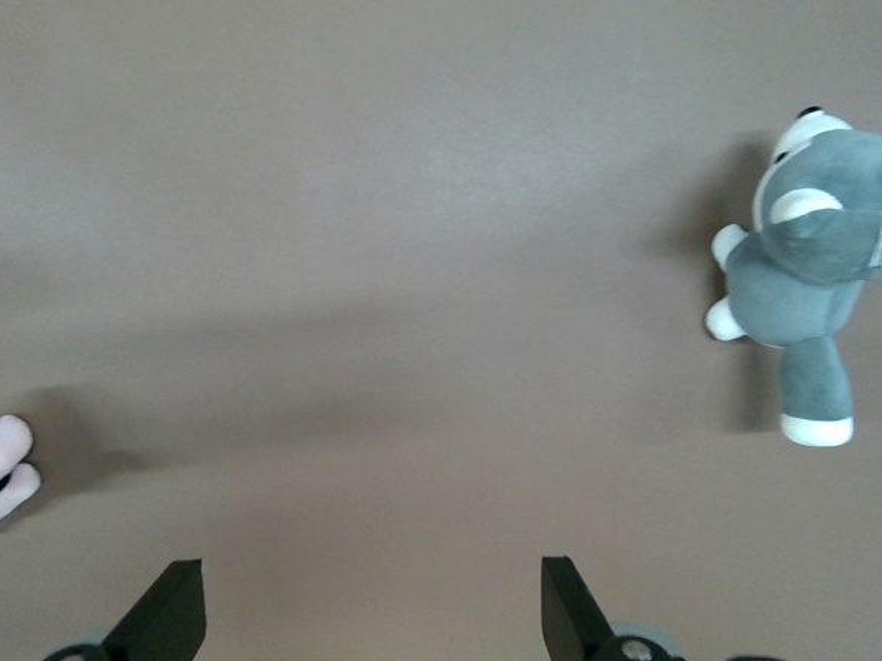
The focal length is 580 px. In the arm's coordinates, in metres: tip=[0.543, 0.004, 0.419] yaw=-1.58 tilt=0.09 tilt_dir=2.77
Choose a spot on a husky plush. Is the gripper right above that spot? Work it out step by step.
Husky plush: pixel (805, 260)
Where the gripper would land: (410, 333)
Offset right in the picture ≈ 0.305 m
Offset up in the picture ≈ 0.076 m
Picture right, in the arm's axes = (cos(yaw), sin(yaw)) = (cos(-1.58), sin(-1.58)) = (-0.009, -1.000)
Picture up, in the arm's axes = (-sin(yaw), cos(yaw)) = (1.000, -0.009)
Move = offset right × picture right + offset up × picture up = 0.305 × (-0.009, -1.000) + 0.076 × (1.000, -0.009) = (0.073, -0.306) m
Target = tip + move = (0.543, 0.004) + (0.073, -0.306) = (0.616, -0.302) m
Distance to move = √(0.073² + (-0.306)²) = 0.315 m
Lined up (within 0.02 m)? 0.315 ≥ 0.02, so no
